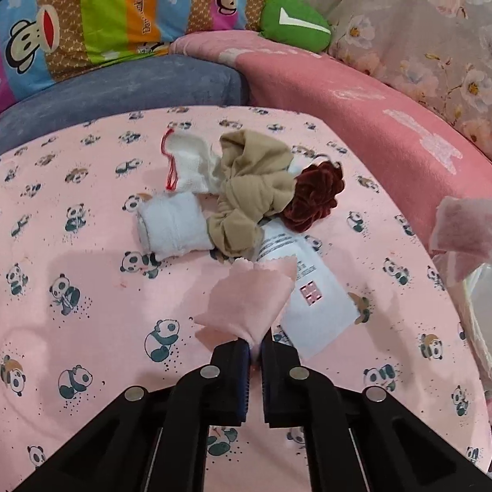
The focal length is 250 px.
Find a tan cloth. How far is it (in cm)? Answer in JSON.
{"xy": [257, 188], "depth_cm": 17.3}
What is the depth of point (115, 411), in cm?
5.4
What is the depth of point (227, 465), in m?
0.118
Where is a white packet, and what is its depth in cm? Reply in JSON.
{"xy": [320, 309], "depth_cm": 18.4}
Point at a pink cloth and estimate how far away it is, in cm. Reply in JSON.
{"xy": [422, 161], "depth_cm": 36.1}
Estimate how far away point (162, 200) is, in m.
0.172
